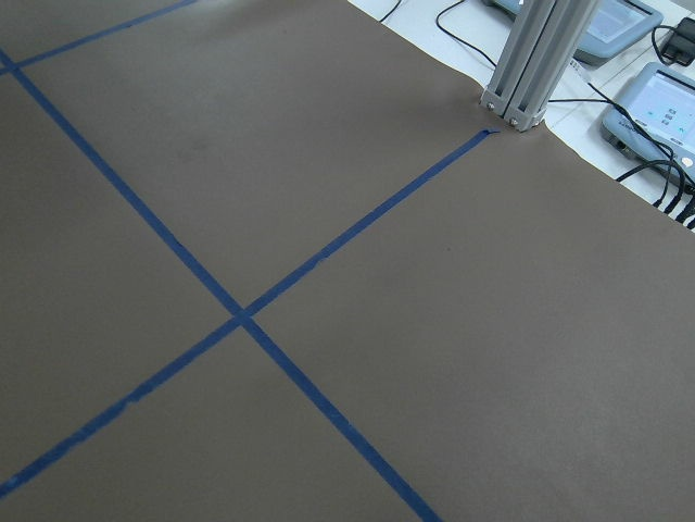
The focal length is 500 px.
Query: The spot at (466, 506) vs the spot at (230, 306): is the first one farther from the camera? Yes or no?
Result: no
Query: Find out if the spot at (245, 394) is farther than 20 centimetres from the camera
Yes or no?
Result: yes
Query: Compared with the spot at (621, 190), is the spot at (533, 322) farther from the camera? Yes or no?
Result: no
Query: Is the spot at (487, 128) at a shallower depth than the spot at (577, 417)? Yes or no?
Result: no
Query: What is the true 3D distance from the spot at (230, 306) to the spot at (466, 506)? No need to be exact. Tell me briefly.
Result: Roughly 23 centimetres in a straight line.
